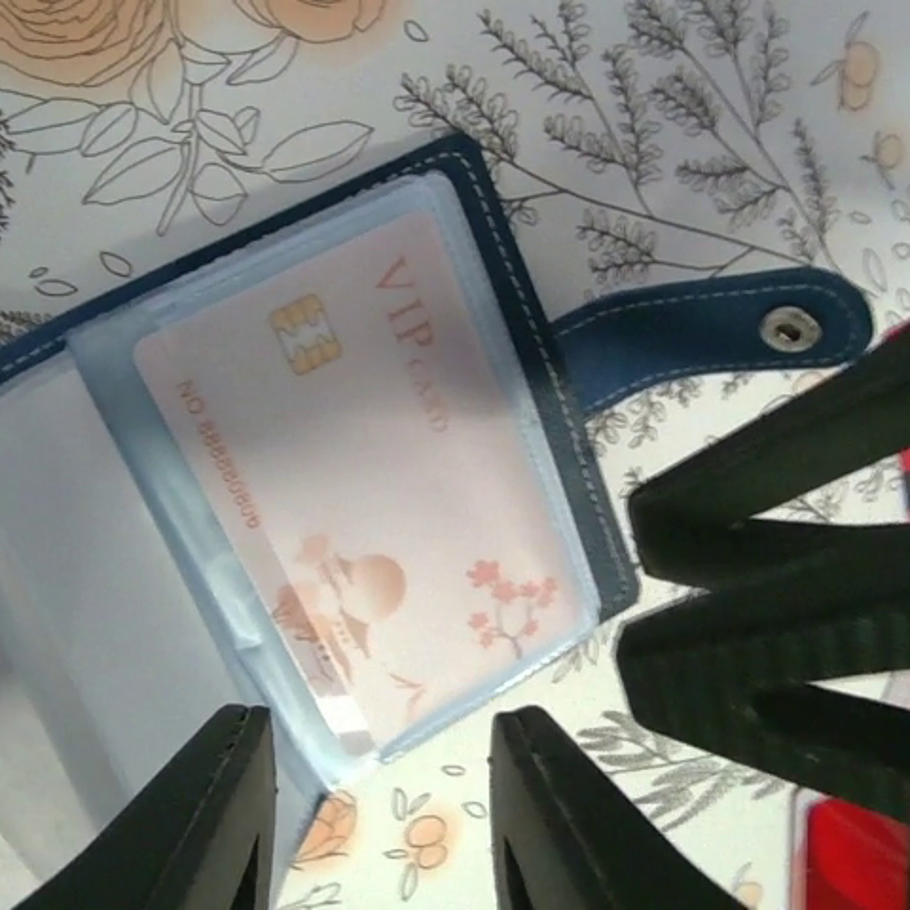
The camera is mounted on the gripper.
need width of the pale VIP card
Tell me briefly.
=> About 5.8 centimeters across.
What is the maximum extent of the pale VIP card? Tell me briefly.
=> Probably 8.6 centimeters.
